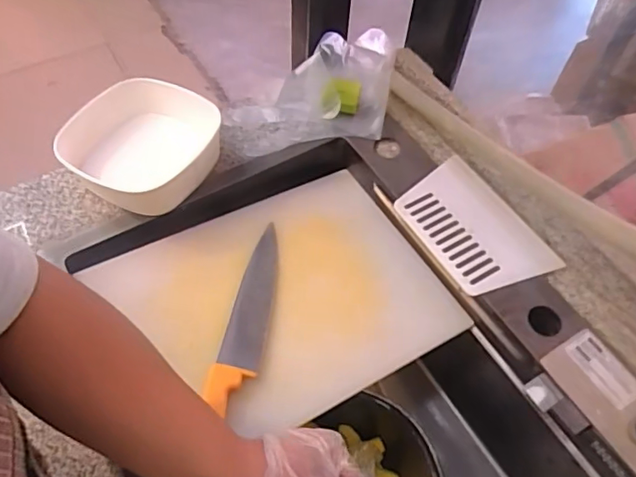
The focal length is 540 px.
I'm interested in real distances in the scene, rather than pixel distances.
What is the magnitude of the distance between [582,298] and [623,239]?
14.1 cm

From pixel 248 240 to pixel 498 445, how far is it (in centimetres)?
42.9

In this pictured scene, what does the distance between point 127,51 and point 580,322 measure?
1842 millimetres

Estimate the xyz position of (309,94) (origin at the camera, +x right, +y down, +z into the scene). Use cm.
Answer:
(-1.2, -20.3, 75.9)

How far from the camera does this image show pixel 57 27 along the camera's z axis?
6.308ft

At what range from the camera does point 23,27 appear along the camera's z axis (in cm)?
190.9

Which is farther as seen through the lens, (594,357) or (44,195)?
(44,195)

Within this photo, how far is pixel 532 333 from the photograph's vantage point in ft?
1.886

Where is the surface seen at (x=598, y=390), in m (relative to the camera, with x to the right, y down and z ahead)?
(0.277, 0.151, 0.533)

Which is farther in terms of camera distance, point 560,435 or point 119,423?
point 560,435

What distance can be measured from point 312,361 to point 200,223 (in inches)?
8.74

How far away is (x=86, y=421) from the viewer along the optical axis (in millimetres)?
368

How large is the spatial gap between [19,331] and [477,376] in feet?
1.881

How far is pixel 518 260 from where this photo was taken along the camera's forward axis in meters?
0.618

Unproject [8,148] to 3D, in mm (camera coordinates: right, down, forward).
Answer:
(-1079, -313, 1879)

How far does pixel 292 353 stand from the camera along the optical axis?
582mm

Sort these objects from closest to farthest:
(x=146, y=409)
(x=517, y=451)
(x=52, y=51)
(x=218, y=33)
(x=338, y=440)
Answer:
(x=146, y=409), (x=338, y=440), (x=517, y=451), (x=52, y=51), (x=218, y=33)

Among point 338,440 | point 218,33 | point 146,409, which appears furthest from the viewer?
point 218,33

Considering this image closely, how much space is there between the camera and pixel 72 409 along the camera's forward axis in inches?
14.40

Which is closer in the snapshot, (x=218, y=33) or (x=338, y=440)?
(x=338, y=440)

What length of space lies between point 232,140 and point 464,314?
0.375 m

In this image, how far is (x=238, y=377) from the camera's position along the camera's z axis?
1.768ft

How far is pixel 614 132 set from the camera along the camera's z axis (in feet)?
3.962
